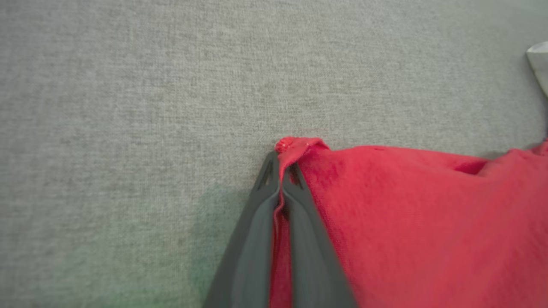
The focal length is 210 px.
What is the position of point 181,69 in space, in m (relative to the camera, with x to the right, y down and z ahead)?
(-0.042, -0.036, 0.095)

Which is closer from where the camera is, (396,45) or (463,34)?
(396,45)

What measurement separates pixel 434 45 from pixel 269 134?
146mm

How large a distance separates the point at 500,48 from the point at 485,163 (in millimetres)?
136

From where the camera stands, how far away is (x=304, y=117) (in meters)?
0.10

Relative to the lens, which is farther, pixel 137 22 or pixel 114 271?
pixel 137 22

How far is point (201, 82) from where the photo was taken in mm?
96

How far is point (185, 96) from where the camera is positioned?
0.09 metres

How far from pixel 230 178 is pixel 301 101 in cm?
5.1

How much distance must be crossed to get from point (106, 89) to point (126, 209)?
0.05m

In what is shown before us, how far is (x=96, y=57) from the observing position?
0.290 ft

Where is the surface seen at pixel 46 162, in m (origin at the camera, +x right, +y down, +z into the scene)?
(-0.084, 0.006, 0.073)

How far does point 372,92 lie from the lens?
0.386 feet

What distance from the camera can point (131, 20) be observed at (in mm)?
97

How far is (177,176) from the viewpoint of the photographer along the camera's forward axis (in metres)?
0.08

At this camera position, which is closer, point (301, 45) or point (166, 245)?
point (166, 245)

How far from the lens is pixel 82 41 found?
89mm
